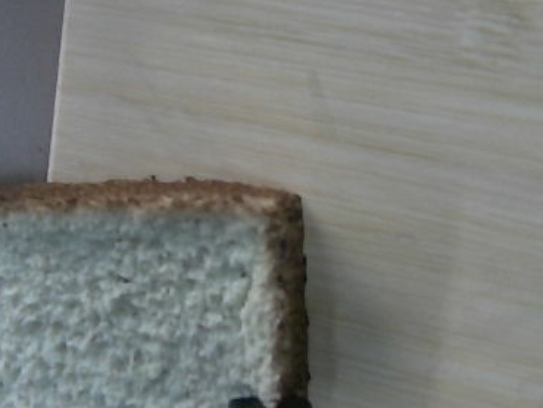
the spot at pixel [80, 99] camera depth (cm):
16.5
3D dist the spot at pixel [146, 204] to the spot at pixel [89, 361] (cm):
4.0
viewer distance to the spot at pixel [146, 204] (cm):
14.7
